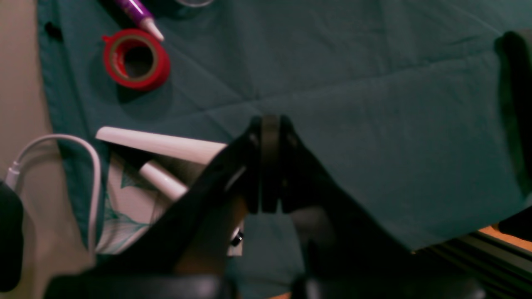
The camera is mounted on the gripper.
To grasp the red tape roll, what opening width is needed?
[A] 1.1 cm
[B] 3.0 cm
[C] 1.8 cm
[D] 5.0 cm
D
